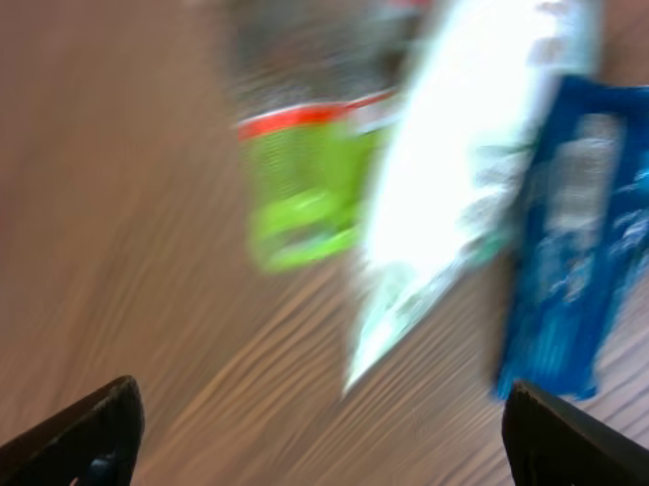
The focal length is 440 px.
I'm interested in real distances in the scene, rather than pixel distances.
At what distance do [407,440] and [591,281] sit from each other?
169 millimetres

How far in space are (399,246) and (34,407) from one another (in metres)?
0.37

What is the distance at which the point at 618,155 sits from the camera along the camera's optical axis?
0.19 metres

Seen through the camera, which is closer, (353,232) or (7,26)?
(353,232)

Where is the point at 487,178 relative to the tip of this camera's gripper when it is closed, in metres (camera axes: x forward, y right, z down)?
(0.134, 0.086, -0.068)

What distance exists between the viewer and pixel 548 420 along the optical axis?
77 millimetres

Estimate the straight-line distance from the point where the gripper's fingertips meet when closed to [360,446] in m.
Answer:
0.25

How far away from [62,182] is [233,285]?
15.1 centimetres

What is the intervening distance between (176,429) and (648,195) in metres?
0.36

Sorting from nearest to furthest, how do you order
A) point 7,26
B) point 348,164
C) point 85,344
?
1. point 348,164
2. point 7,26
3. point 85,344

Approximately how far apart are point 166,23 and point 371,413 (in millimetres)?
292

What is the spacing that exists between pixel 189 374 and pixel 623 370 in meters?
0.29

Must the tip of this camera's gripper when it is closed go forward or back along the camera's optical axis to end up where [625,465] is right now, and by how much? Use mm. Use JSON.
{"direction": "back", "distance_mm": 35}

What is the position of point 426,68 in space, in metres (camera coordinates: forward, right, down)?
(0.226, 0.053, -0.091)

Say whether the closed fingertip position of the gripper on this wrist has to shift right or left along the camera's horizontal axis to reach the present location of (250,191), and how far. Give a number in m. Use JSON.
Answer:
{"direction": "left", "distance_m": 0.047}

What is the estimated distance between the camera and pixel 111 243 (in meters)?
0.33

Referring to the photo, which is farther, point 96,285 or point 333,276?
point 96,285

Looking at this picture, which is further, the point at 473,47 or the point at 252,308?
the point at 252,308

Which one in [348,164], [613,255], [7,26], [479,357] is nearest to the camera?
[613,255]

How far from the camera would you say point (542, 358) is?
247 mm

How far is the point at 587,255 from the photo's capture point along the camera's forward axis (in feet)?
0.68

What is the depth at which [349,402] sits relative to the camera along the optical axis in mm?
311

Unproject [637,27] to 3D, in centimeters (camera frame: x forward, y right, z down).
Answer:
(21.5, 15.4, -10.6)

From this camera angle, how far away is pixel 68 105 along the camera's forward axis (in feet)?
1.00

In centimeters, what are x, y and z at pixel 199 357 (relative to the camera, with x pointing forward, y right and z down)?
(33.4, -9.5, 8.7)

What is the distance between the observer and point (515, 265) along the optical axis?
0.26m

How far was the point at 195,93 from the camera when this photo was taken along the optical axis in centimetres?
27.9
